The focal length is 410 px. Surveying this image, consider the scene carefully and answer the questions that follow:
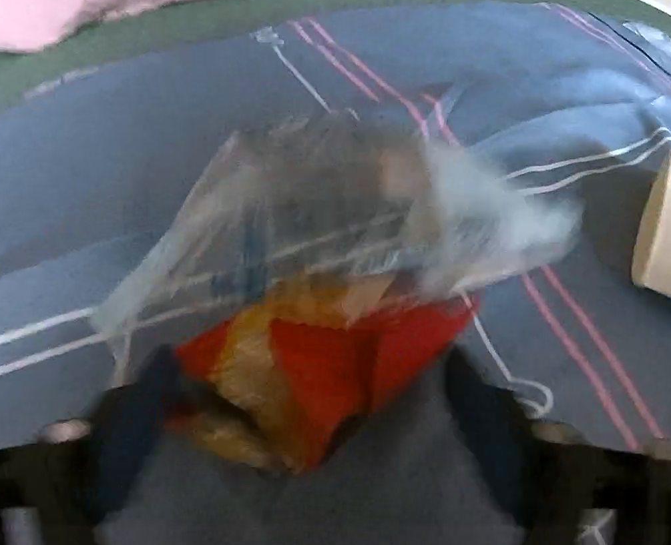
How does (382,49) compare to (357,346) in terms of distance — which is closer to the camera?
(357,346)

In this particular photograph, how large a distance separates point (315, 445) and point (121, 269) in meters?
0.11

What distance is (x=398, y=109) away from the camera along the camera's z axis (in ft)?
0.71

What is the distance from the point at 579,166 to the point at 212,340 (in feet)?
0.66

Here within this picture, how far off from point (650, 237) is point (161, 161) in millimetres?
237

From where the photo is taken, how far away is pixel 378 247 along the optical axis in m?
0.12

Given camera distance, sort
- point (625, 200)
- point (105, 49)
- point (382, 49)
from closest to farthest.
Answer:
point (625, 200) < point (382, 49) < point (105, 49)

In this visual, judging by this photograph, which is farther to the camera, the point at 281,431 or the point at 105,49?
the point at 105,49

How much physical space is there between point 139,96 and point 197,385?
0.763ft

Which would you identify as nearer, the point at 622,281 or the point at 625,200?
the point at 622,281

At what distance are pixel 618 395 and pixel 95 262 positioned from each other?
0.708ft

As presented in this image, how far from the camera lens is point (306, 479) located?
11.1 centimetres

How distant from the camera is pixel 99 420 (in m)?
0.07

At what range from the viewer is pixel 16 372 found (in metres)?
0.12

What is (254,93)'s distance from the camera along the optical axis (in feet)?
0.78

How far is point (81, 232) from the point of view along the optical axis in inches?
6.55

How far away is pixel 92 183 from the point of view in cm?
18.8

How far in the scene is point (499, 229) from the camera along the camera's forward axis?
11.7 centimetres

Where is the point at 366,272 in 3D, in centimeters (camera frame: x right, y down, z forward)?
(0.9, 0.0, 11.3)

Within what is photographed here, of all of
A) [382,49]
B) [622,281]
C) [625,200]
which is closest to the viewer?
[622,281]

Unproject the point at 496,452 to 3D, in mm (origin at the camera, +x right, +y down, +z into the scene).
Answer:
(34, 38, 75)

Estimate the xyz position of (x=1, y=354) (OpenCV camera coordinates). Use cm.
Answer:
(-13.8, 3.7, 12.7)

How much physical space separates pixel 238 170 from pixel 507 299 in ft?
0.35
